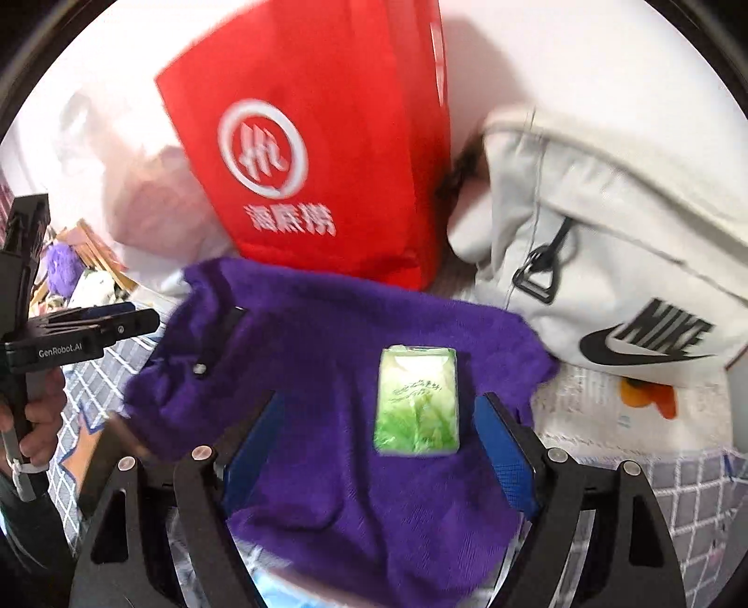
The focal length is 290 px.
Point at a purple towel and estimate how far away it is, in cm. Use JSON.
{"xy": [411, 532], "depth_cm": 14.0}
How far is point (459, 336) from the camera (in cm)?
20.8
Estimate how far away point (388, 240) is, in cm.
20.9
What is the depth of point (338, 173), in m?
0.17
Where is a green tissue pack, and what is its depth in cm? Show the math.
Location: (416, 404)
Endpoints: (377, 399), (457, 403)
Size in the image = sqrt((457 - 377)**2 + (403 - 399)**2) = 80 px
Real size ~ 5.2 cm
Distance from the camera = focal length * real size / size in the image = 290 * 5.2 / 80 = 18.9 cm
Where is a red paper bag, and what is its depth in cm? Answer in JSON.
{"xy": [310, 117], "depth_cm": 14.5}
